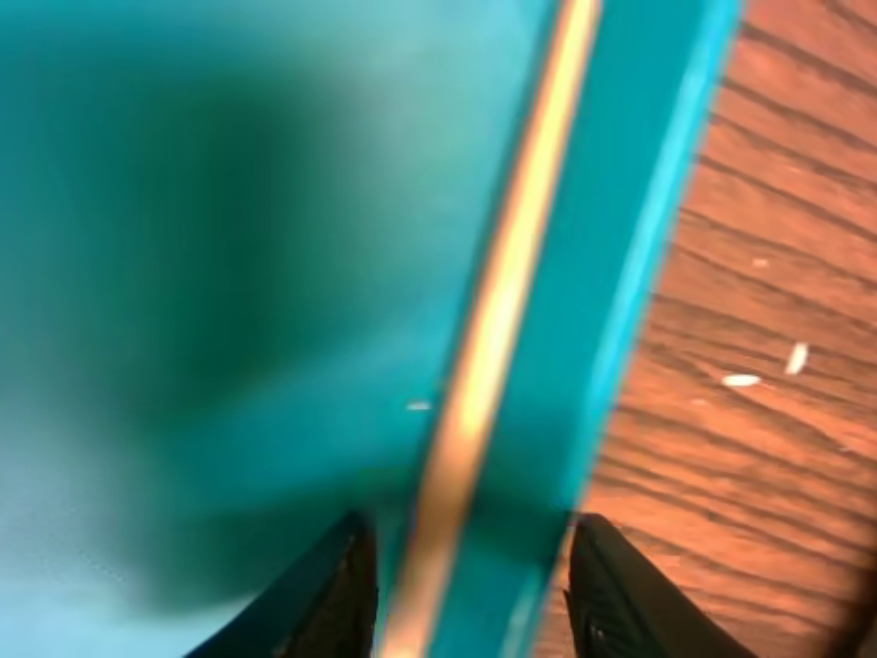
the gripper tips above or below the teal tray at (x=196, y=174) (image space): below
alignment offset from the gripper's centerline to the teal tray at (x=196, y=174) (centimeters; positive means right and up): [-3.7, 5.7]
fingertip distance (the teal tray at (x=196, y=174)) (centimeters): 6.8
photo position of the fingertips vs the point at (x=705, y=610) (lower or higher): higher
